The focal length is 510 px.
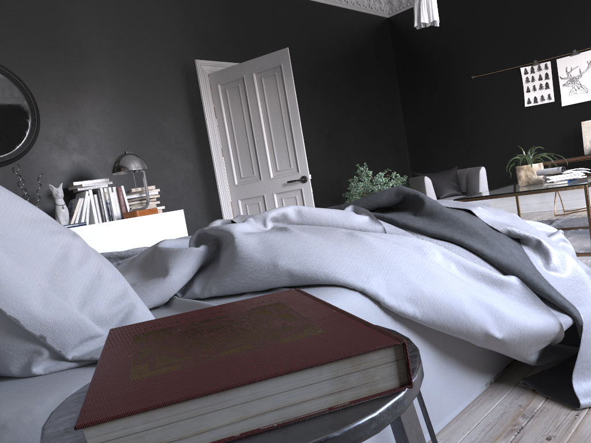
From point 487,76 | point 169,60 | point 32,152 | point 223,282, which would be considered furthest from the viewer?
point 487,76

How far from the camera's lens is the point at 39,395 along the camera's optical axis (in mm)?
901

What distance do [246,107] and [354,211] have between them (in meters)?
4.14

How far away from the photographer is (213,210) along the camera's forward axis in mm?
5826

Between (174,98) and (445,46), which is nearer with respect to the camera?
(174,98)

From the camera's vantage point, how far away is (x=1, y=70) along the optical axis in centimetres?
430

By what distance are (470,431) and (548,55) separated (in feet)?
22.6

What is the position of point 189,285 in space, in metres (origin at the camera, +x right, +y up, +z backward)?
(-0.33, -0.17, -1.58)

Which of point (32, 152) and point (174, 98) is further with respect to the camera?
point (174, 98)

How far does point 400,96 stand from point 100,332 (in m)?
8.39

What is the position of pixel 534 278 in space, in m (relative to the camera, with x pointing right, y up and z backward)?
(0.81, -0.16, -1.74)

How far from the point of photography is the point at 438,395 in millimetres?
1685

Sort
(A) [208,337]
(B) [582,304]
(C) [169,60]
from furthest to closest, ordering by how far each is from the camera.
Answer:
(C) [169,60] → (B) [582,304] → (A) [208,337]

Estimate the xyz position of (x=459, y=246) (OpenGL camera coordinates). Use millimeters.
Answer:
(583, -51, -1816)

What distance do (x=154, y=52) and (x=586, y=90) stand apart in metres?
5.56

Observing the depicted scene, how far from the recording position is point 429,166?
862 cm

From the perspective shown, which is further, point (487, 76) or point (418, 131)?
point (418, 131)

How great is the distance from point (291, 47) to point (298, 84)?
19.6 inches

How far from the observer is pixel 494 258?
1.77 metres

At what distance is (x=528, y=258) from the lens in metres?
1.92

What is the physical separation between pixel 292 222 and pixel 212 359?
133cm

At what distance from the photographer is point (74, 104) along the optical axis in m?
4.78

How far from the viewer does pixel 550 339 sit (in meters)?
1.71
